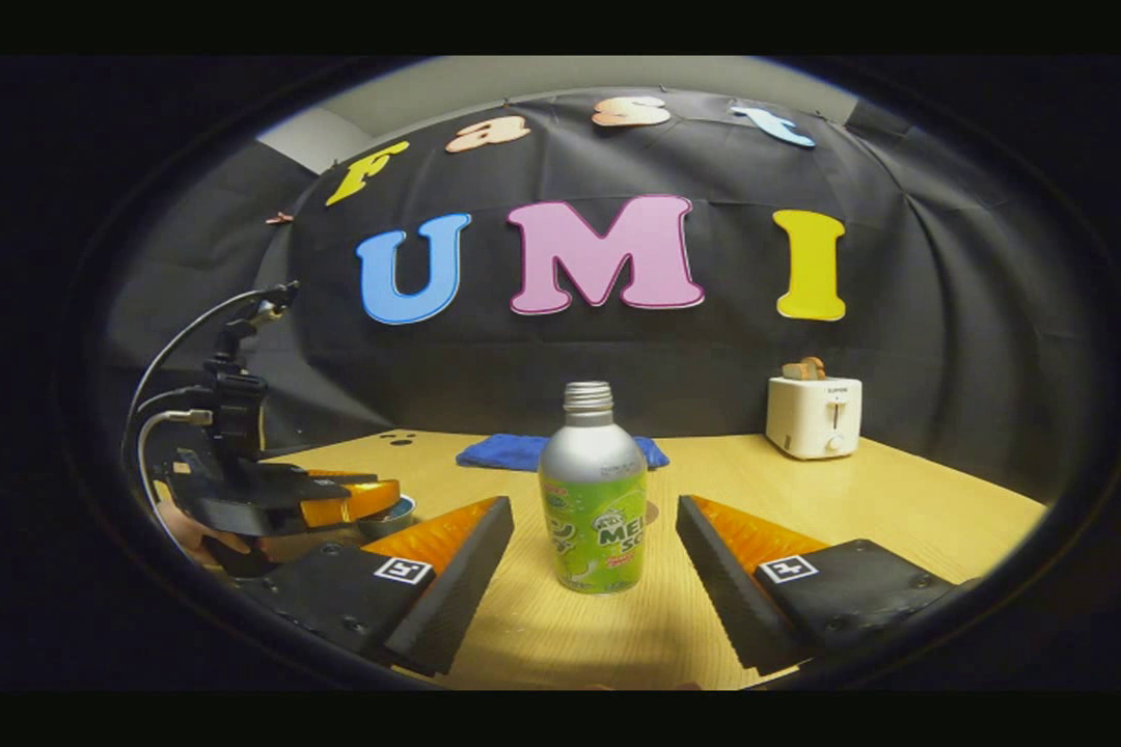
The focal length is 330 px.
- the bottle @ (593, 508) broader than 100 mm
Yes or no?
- no
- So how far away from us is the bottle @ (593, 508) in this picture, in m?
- 0.168 m
